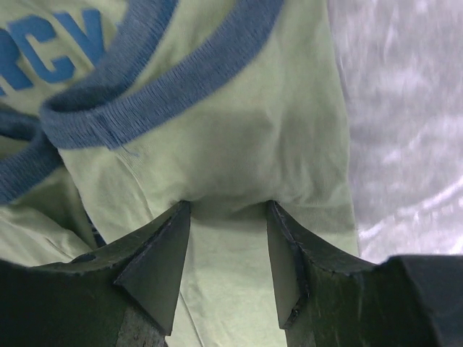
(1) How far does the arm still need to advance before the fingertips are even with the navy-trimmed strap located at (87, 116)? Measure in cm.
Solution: 1.5
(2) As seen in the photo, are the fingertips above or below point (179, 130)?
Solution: below
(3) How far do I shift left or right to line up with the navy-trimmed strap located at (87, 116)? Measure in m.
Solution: left: 0.059
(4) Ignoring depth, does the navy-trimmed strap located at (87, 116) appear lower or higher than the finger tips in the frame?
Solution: higher
